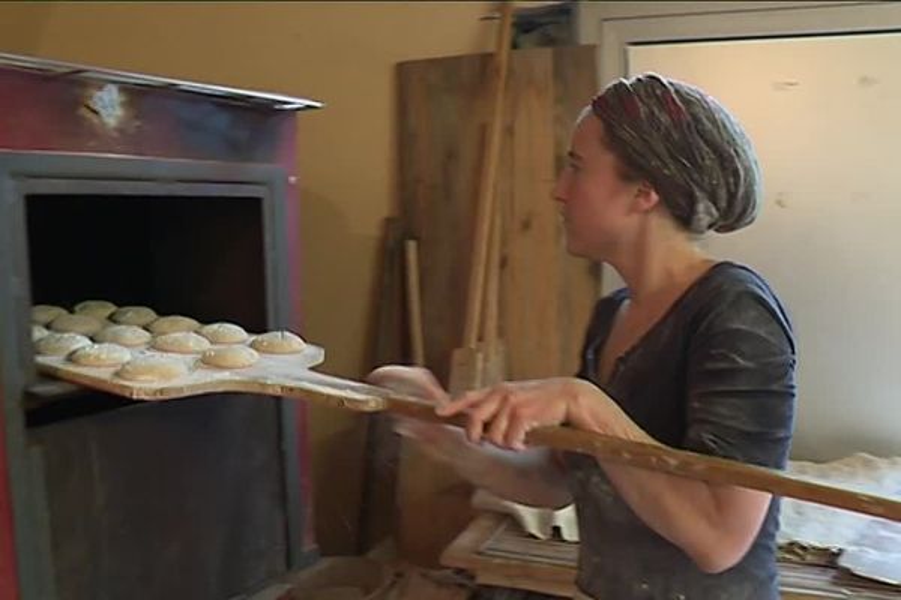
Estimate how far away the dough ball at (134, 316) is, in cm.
153.8
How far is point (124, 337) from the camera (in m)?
1.40
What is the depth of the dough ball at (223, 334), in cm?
143.9
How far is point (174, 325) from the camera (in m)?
1.49
